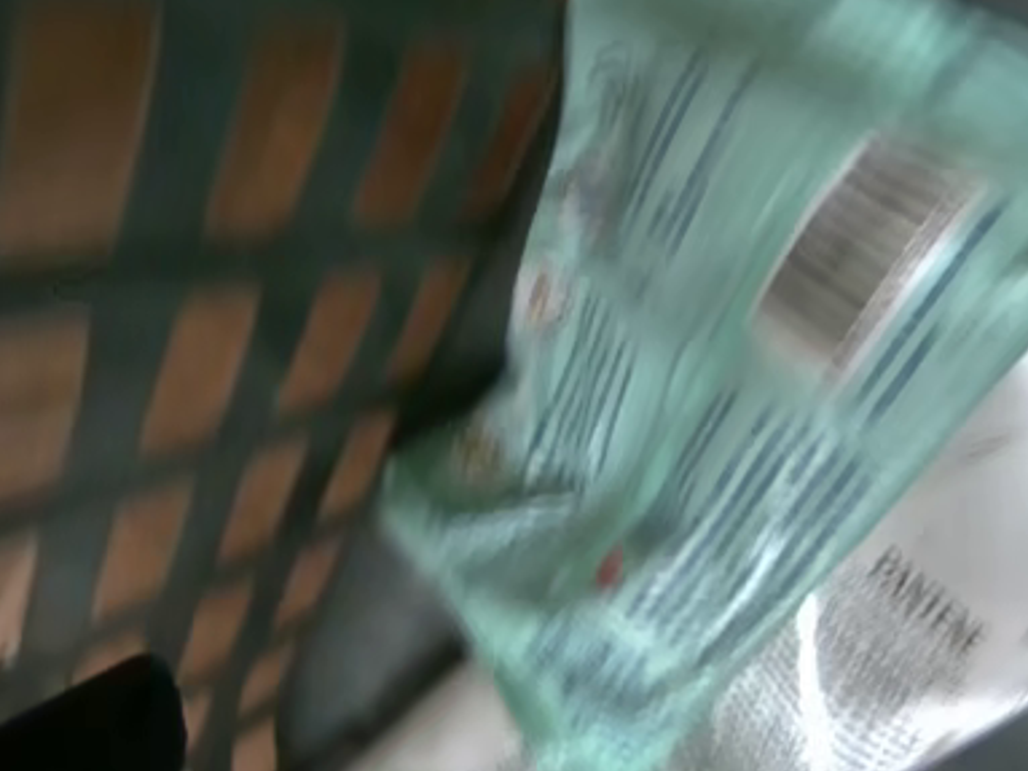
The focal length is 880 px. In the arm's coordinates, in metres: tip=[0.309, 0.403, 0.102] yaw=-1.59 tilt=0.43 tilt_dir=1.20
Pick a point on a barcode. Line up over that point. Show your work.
Barcode: pixel (905, 218)
Where the gripper would land: (708, 571)
Offset right in the image: about 0.021 m
Offset up in the image: about 0.050 m
Image right, in the arm's axes = (cos(yaw), sin(yaw)) = (cos(-1.59), sin(-1.59)) = (-0.019, -1.000)
Image up, in the arm's axes = (-sin(yaw), cos(yaw)) = (1.000, -0.019)
Move = offset right * image right + offset up * image up = 0.021 * (-0.019, -1.000) + 0.050 * (1.000, -0.019) = (0.050, -0.022) m
Goal = tip + move = (0.309, 0.403) + (0.050, -0.022) = (0.359, 0.381) m
Distance to move = sqrt(0.050^2 + (-0.022)^2) = 0.055 m
Lined up before the move (within 0.02 m)? 0.055 >= 0.02, so no
